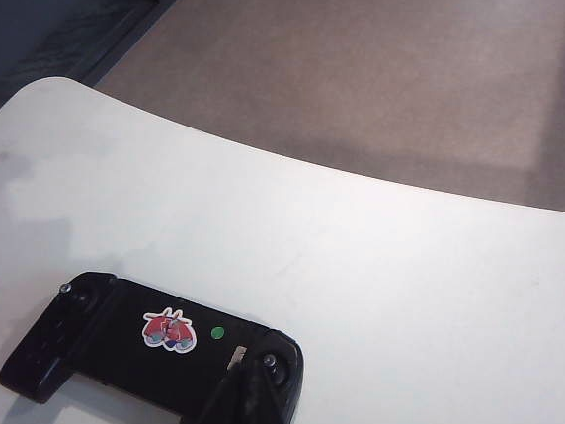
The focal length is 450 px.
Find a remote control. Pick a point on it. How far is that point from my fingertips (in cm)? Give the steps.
Where the fingertips would meet: at (250, 383), depth ≈ 9.6 cm
Remote control: at (119, 344), depth ≈ 34.8 cm
Ahead = object depth − fingertip depth = 34.8 − 9.6 = 25.2 cm
Right of the fingertips ≈ -12.5 cm
Down from the fingertips ≈ 6.8 cm
Straight-line distance = √(ahead² + right² + down²) = √(25.2² + (-12.5)² + 6.8²) = 28.9 cm
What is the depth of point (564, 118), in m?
1.40
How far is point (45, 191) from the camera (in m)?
0.48
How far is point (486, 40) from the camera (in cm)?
163.3
